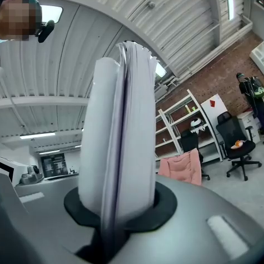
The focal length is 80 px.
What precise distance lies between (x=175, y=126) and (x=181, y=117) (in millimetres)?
384

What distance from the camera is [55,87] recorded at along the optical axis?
1.24m

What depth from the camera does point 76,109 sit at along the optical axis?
89.80 inches

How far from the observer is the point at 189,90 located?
6.227 ft

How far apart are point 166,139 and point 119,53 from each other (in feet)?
10.30

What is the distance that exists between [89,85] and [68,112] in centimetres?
126.5

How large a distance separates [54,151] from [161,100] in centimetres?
629.4

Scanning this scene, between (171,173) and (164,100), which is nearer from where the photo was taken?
(171,173)

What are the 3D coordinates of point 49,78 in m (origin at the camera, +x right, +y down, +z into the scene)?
(-1.613, -1.075, 1.004)

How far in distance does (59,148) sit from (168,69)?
6.53 meters

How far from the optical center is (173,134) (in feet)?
7.79

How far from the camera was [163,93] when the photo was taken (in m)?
2.86

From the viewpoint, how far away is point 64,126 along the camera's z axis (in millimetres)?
2762

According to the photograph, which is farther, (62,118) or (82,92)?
(62,118)

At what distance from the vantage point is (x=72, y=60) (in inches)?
38.70

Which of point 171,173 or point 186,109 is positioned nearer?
point 171,173

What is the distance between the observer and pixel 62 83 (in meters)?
1.27

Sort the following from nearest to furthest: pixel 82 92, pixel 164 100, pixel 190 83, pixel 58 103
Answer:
pixel 58 103 → pixel 82 92 → pixel 190 83 → pixel 164 100

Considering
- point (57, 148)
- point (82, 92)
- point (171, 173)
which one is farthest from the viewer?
point (57, 148)

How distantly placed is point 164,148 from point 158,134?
0.64 metres

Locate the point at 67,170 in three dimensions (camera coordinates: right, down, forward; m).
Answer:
(-4.226, 2.672, 4.295)

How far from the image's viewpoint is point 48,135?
192.3cm

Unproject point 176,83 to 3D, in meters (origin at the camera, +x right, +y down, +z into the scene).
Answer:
(1.548, -1.607, 2.464)
